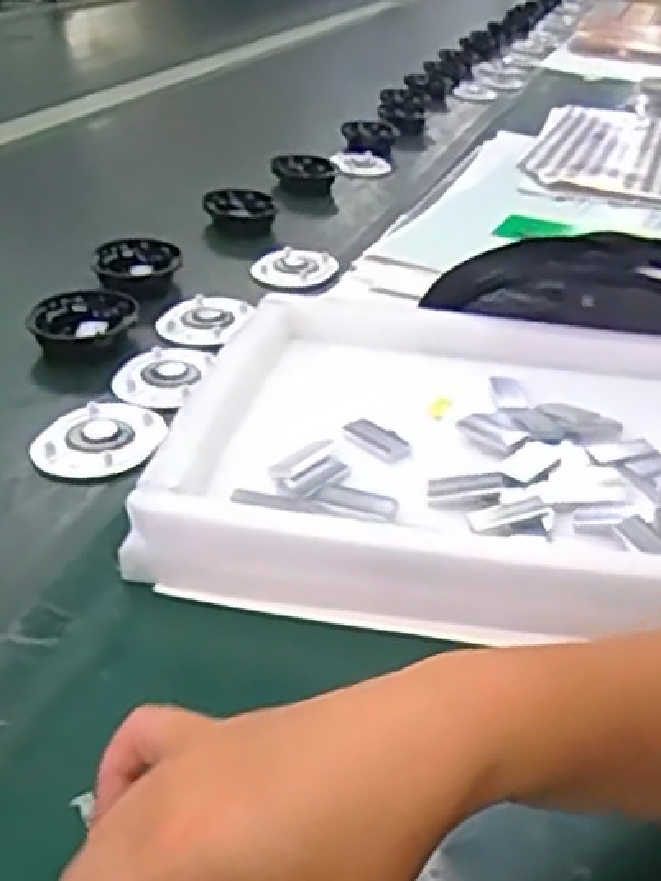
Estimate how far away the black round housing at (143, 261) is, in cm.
87.3
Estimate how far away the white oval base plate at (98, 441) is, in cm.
63.6
